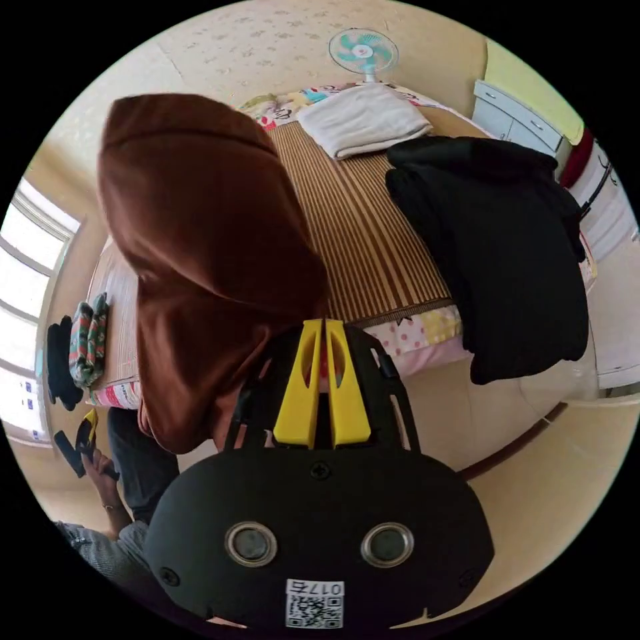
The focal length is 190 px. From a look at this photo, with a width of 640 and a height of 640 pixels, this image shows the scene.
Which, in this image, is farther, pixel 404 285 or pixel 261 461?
pixel 404 285

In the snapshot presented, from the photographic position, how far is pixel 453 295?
185 mm

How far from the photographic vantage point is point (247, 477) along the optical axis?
41 mm

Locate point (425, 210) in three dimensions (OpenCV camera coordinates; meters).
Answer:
(0.134, -0.144, 0.183)

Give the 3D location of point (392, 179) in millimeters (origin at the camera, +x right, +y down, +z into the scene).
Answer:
(116, -227, 225)

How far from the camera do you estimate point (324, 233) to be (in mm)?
252

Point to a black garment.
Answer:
(507, 253)

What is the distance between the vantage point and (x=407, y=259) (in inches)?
8.59

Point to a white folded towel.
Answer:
(363, 120)

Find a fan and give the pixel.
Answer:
(363, 52)

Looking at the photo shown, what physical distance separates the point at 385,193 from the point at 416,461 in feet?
1.139

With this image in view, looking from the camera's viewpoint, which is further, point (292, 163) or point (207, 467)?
point (292, 163)

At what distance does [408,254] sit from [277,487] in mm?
262

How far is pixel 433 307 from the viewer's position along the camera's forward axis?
19.8 cm

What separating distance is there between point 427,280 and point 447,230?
0.219ft

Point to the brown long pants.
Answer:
(200, 253)

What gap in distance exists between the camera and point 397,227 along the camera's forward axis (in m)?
0.233

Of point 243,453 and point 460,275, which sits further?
point 460,275

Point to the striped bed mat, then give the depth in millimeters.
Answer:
(360,220), 246 millimeters

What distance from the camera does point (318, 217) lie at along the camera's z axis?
10.30 inches

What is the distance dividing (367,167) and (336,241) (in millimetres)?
209

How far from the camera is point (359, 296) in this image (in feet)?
0.722
